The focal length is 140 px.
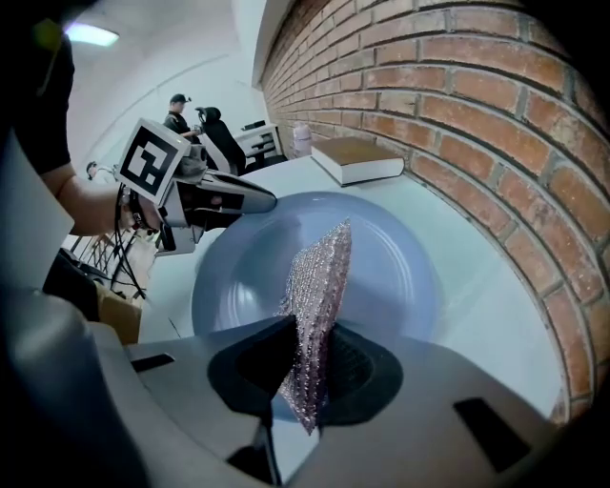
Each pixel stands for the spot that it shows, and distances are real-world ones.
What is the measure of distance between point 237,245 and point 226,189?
0.074m

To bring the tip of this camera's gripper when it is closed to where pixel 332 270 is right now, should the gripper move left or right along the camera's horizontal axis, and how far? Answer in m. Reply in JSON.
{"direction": "right", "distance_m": 0.023}

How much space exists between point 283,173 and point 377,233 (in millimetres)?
294

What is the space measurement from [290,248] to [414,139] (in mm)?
334

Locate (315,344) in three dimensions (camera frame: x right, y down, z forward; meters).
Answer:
(0.004, 0.060, 0.078)

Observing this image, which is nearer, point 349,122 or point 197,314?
point 197,314

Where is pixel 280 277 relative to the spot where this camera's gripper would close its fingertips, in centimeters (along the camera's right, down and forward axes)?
(-2.6, -1.7, 5.5)

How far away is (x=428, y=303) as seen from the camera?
0.107 m

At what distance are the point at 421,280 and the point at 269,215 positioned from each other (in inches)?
8.01

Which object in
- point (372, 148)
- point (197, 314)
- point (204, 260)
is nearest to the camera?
point (197, 314)

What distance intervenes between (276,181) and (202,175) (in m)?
0.211

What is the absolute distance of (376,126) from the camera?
0.293 metres

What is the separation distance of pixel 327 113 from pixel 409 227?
58.6 cm

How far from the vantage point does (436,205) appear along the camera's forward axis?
211 mm

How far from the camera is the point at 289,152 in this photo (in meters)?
1.361

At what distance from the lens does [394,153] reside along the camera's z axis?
0.266 metres

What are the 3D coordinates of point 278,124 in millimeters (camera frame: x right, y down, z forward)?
(-347, -1392, 1348)

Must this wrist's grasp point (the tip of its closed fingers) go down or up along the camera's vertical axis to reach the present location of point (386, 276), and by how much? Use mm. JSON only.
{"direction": "up", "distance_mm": 21}

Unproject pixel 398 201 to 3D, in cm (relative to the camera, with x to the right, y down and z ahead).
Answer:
(15.8, -7.9, 22.6)

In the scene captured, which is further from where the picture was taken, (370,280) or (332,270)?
(370,280)

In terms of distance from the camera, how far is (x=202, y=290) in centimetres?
13.9

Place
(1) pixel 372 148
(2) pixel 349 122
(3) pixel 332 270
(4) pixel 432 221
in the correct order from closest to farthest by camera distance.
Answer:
(3) pixel 332 270
(4) pixel 432 221
(1) pixel 372 148
(2) pixel 349 122

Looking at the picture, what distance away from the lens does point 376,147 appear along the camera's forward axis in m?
0.301

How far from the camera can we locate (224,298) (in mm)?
145

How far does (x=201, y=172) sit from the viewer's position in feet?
0.456

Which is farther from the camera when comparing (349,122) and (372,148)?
(349,122)

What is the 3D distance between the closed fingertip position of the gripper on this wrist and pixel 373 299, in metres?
0.076
